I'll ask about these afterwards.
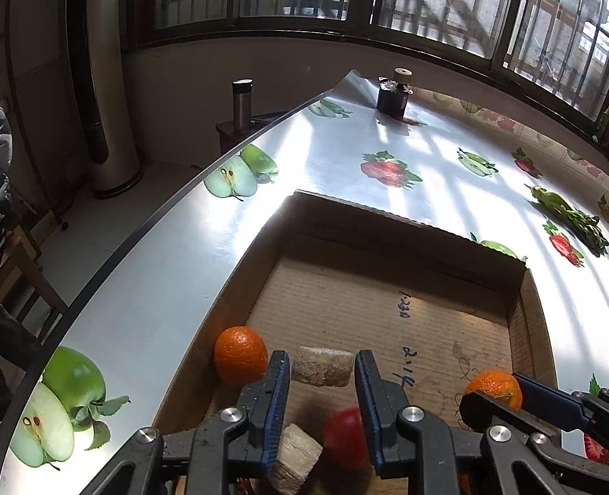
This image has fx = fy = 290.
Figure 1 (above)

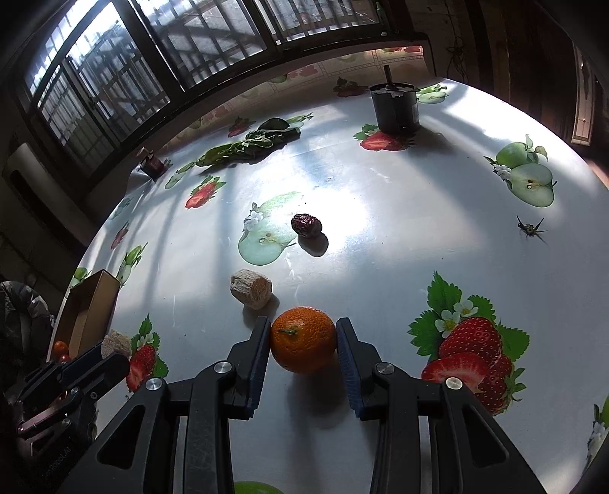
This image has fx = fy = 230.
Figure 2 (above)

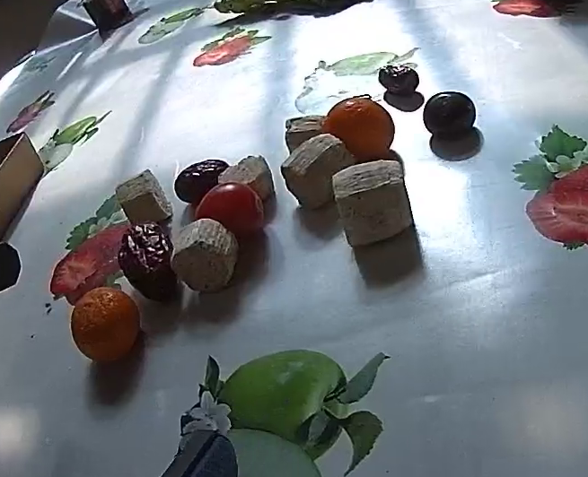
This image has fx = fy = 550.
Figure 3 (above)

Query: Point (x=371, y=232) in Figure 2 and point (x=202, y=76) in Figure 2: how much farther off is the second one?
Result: Around 75 cm
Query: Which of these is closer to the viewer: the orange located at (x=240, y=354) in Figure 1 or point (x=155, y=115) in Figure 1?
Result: The orange located at (x=240, y=354) in Figure 1
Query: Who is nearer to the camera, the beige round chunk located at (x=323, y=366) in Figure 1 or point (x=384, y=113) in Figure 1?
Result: The beige round chunk located at (x=323, y=366) in Figure 1
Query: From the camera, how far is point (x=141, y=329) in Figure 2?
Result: Around 20 cm
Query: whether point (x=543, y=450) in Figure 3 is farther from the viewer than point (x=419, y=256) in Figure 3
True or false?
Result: False
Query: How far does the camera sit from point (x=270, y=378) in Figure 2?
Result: Around 13 cm
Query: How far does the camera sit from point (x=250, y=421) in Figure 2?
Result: Around 12 cm
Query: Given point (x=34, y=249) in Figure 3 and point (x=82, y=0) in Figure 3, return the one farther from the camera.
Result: Point (x=82, y=0) in Figure 3
